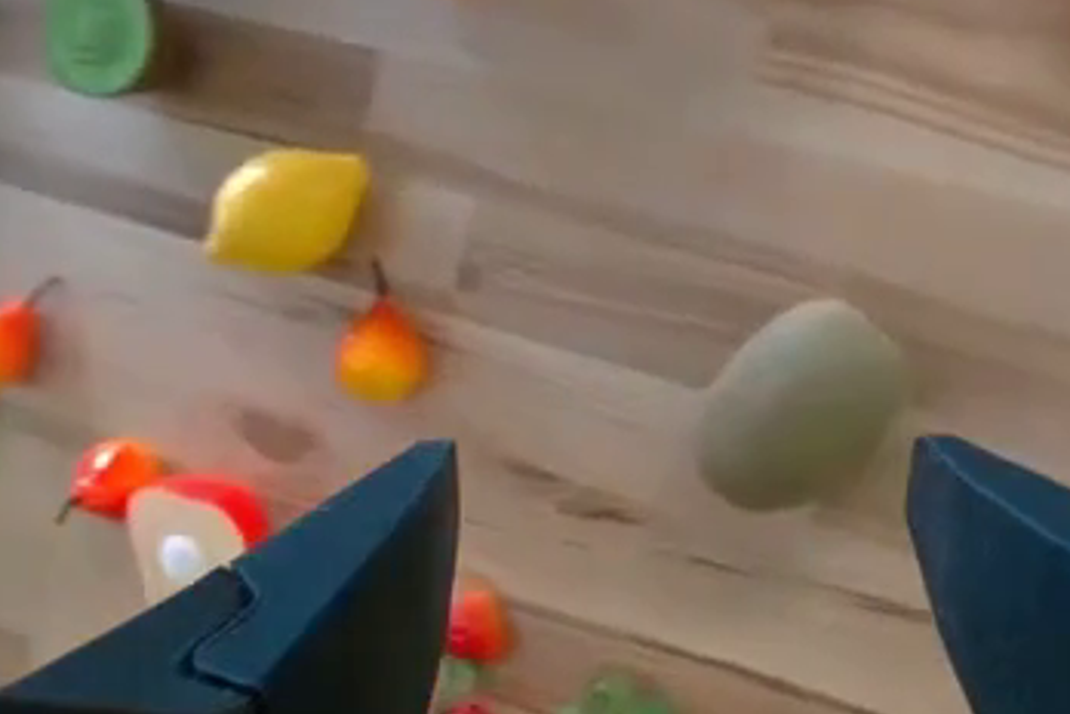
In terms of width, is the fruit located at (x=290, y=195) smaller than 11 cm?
yep

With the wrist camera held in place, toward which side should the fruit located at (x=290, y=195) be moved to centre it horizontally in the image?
right

